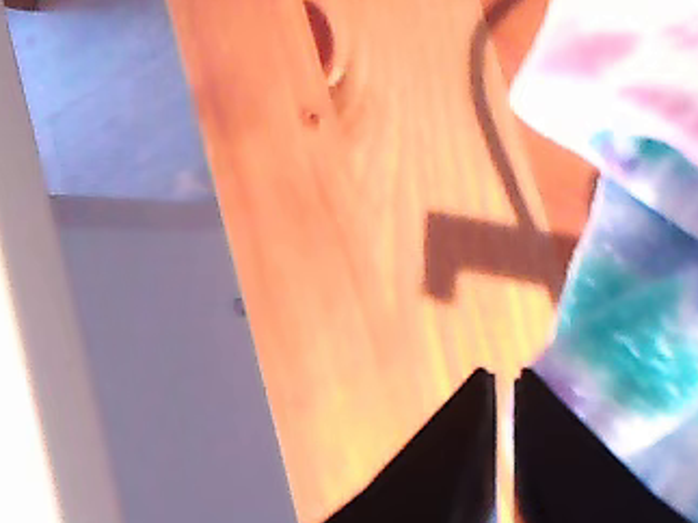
Along the camera's viewing axis, the spot at [405, 258] is 0.22 m out.
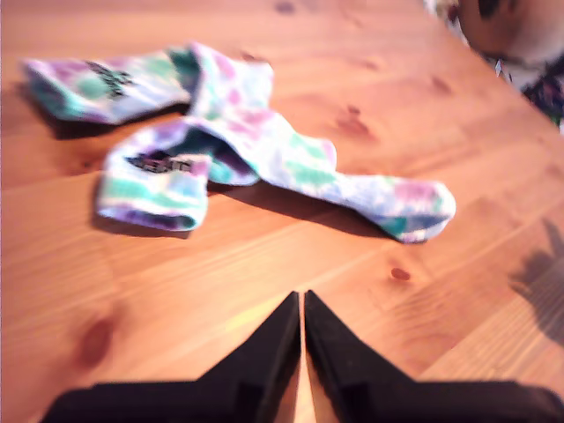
Along the camera's viewing axis, the socks at [239, 145] is 0.30 m out.
